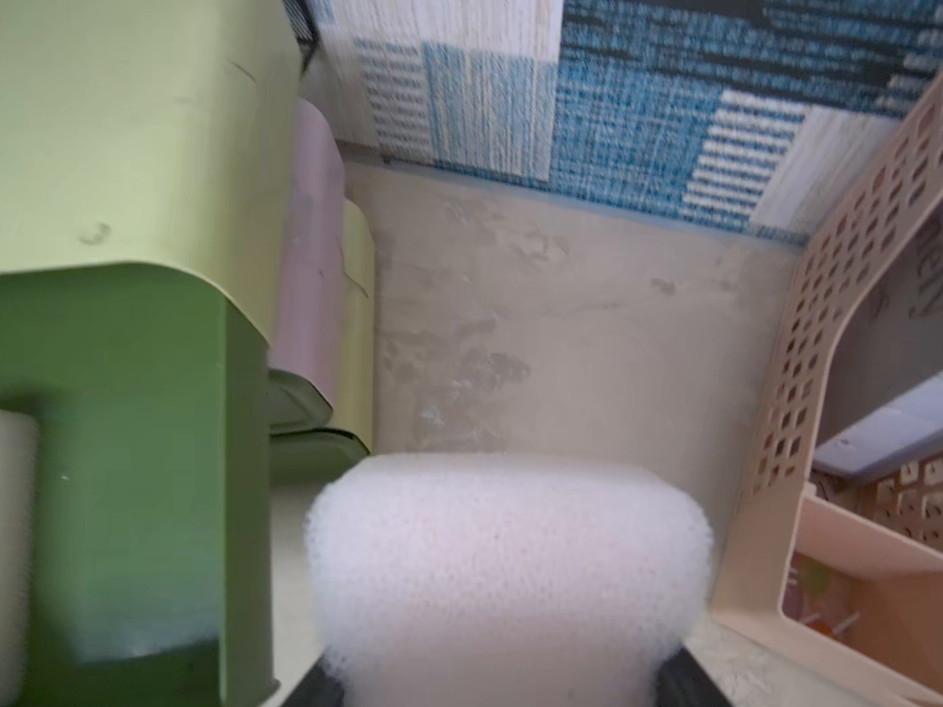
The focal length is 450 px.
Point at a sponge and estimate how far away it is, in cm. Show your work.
Location: (508, 579)
Opposite edges: (320, 627), (688, 627)
Size in the image = 688 - 320 = 368 px
Real size ≈ 7.1 cm
Distance = focal length × real size / size in the image = 450 × 7.1 / 368 = 8.7 cm
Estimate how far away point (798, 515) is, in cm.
23.7
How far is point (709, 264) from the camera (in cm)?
42.8
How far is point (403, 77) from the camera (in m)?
0.442
